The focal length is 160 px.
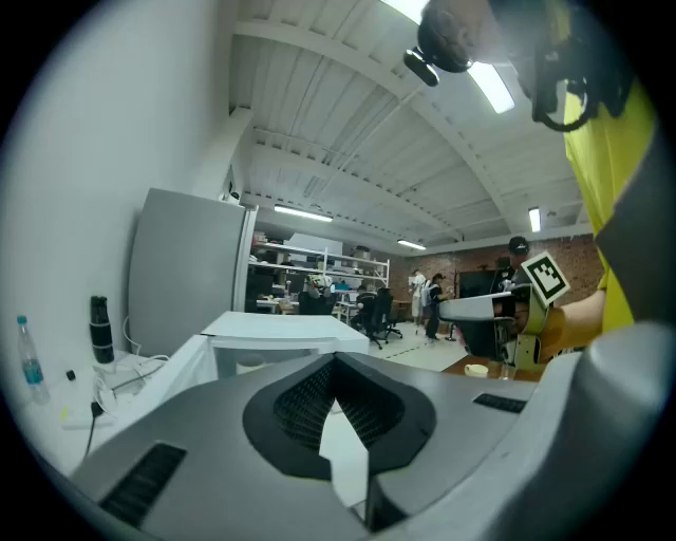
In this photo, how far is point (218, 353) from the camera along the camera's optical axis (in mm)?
334

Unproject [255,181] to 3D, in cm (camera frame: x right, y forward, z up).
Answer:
(-161.0, 264.2, 174.9)

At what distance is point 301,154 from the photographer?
6.538 ft

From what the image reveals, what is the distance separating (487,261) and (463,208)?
2.00m

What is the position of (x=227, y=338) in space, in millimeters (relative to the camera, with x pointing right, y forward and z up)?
(-267, 324, -162)

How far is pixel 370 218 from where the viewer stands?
3.99 meters

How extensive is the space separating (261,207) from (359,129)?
111.95 inches

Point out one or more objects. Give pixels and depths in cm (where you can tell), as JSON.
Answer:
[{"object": "microwave", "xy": [279, 333], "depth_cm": 41.2}, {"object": "cup", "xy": [476, 370]}]

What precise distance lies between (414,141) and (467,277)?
3435mm

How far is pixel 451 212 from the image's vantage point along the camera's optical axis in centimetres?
303.0

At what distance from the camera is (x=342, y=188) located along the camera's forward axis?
280.6cm

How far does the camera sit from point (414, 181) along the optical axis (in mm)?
2300

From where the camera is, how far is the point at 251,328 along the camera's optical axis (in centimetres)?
42.1

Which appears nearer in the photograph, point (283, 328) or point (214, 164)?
point (283, 328)

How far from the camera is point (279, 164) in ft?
6.38

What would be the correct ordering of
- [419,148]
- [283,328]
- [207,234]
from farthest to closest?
[419,148], [207,234], [283,328]

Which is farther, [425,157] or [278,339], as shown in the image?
[425,157]

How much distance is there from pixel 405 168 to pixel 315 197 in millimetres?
1874
